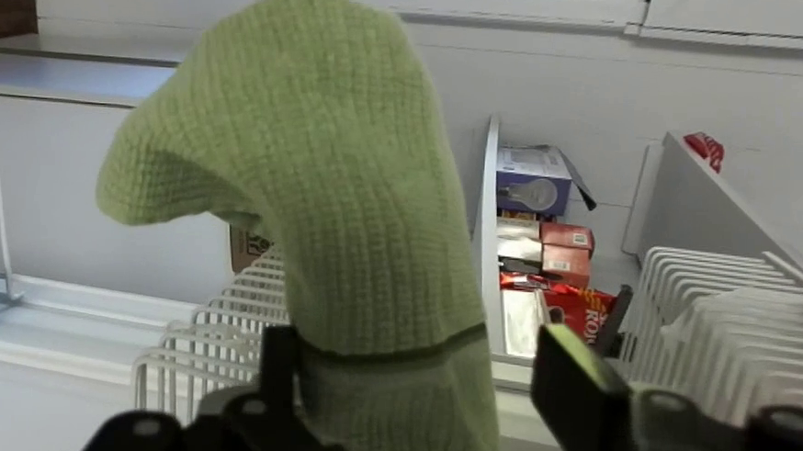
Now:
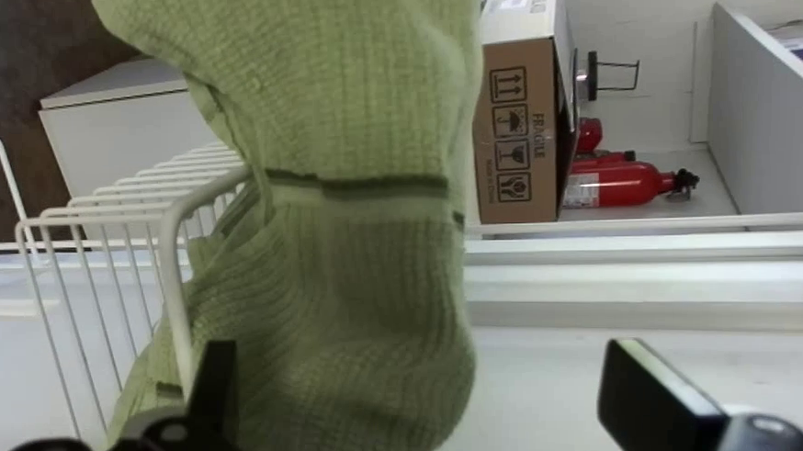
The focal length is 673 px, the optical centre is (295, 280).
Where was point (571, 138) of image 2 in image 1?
hidden
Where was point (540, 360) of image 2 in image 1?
[2, 399]
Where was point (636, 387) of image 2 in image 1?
on the gripper
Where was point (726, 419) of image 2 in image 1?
on the gripper
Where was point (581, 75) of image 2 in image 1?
hidden
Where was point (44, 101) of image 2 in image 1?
out of view
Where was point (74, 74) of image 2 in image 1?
out of view
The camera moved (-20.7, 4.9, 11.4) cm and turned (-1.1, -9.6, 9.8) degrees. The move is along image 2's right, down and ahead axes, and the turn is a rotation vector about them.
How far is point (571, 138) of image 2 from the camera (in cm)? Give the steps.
In image 1: hidden, so can't triangulate
Estimated depth ≈ 100.6 cm
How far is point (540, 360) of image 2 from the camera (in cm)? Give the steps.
In image 1: (2, 399)
Lens distortion: small
Without the rotation = (2, 399) rotated by (1.1, 9.6, -9.8) degrees = (150, 416)
Shift in x = 150 − 540 = -390 px
Pixels from centre = 150 − 295 = -145 px
Depth = (focal length × move right − pixels from centre × move ahead) / shift = (673 × (-20.7) − (-145) × 11.4) / (-390) = (-13931.1 − (-1653)) / (-390) = -12278.1 / (-390) = 31.5 cm
